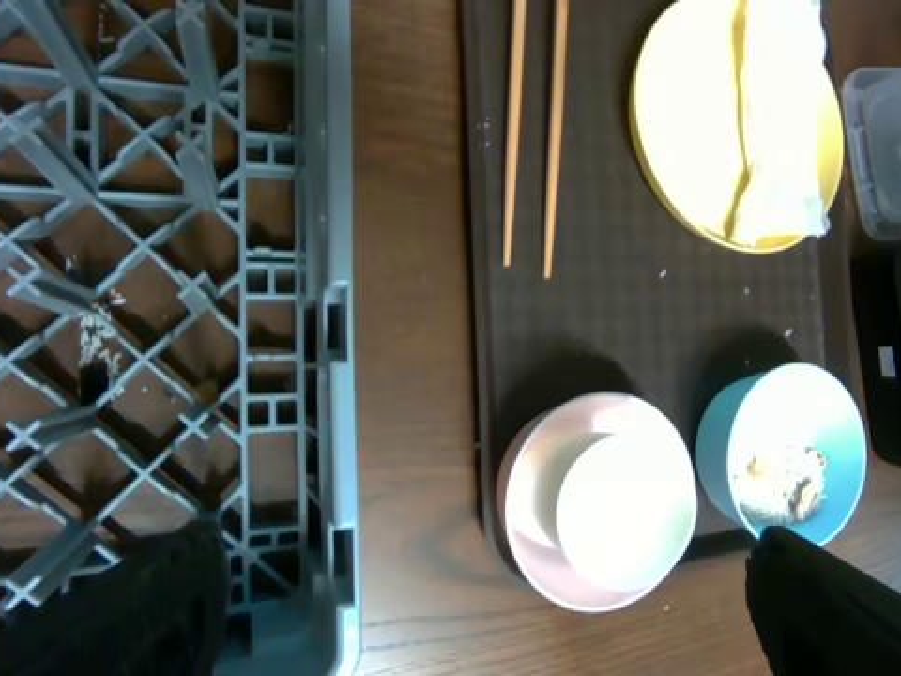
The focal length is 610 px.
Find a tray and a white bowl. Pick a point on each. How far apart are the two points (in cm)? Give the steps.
Tray: at (639, 322), depth: about 40.4 cm
White bowl: at (530, 507), depth: about 32.1 cm
Offset across the image: about 12.6 cm
Depth offset = 40.4 - 32.1 = 8.3 cm
Straight-line distance = sqrt(offset across the image^2 + depth offset^2) = sqrt(12.6^2 + 8.3^2) = 15.1 cm
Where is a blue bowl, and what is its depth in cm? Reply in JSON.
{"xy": [815, 423], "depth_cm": 42.9}
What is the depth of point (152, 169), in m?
0.298
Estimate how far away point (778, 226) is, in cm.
43.6
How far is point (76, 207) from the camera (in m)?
0.285
